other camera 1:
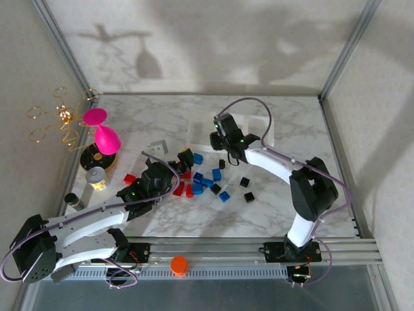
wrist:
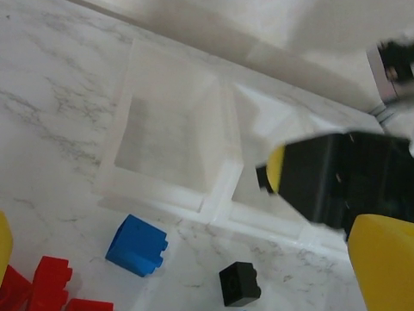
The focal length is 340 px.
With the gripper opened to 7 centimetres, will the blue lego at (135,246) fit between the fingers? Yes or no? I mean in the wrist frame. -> Yes
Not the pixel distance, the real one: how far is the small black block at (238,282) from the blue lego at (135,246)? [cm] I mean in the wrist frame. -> 10.3
